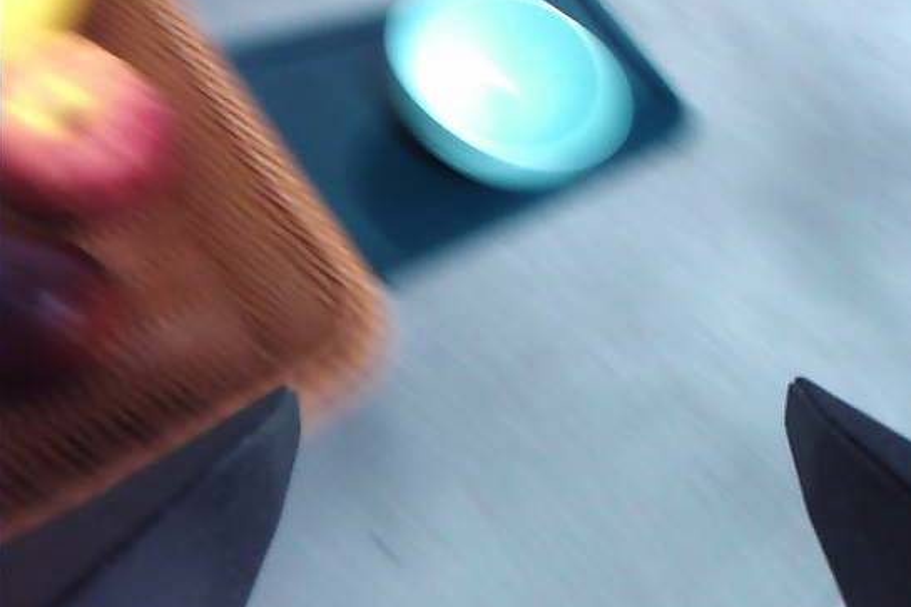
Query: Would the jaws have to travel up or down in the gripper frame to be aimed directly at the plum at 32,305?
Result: Down
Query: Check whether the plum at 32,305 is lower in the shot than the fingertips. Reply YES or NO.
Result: NO
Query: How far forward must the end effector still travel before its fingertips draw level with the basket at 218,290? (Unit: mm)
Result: About 196 mm
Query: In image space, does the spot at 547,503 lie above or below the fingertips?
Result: Below
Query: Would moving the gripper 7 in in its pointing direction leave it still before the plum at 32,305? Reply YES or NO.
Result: NO
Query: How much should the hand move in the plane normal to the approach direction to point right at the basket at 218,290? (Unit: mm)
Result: Left 144 mm, then down 73 mm
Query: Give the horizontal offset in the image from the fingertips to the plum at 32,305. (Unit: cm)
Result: Left 16.8 cm
